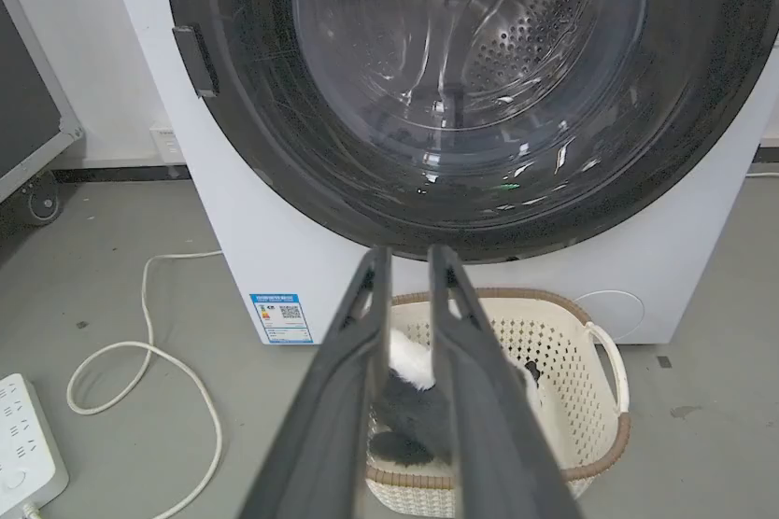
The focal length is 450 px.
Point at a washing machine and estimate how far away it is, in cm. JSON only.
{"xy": [477, 80], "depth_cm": 47.0}
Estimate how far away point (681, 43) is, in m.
0.366
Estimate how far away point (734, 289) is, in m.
0.767
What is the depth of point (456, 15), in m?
0.434
